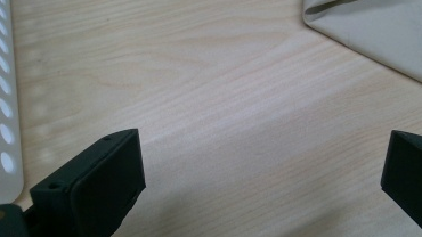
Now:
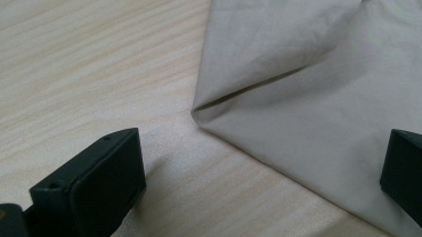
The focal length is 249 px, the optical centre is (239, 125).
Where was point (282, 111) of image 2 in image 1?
[357, 19]
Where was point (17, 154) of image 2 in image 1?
[187, 30]
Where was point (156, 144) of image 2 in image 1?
[277, 31]
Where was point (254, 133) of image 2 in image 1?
[341, 29]
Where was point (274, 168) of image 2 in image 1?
[354, 48]
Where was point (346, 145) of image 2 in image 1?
[399, 40]
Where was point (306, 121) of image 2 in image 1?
[373, 26]
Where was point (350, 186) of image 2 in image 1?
[403, 60]
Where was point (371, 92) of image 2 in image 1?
[415, 14]
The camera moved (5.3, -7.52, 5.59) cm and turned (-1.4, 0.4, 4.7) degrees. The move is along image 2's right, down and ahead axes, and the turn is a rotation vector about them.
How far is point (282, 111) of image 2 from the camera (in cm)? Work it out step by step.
Match in image 1: (357, 19)
Lens distortion: small
Without the rotation = (357, 19) rotated by (1.4, -0.4, -4.7) degrees = (347, 3)
Disparity in y = 3 - 111 = -108 px
Pixels from centre = 3 - 125 = -122 px
Depth = (focal length * move down - pixels from centre * move ahead) / disparity = (249 * (-7.52) - (-122) * 5.59) / (-108) = (-1872.48 - (-681.98)) / (-108) = -1190.5 / (-108) = 11.0 cm
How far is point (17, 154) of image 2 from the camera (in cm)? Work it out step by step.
Match in image 1: (187, 30)
Lens distortion: small
Without the rotation = (187, 30) rotated by (1.4, -0.4, -4.7) degrees = (177, 28)
Disparity in x = 177 - 17 = 160 px
Pixels from centre = 177 - 239 = -62 px
Depth = (focal length * move right - pixels from centre * move ahead) / disparity = (249 * 5.3 - (-62) * 5.59) / 160 = (1319.7 - (-346.58)) / 160 = 1666.28 / 160 = 10.4 cm
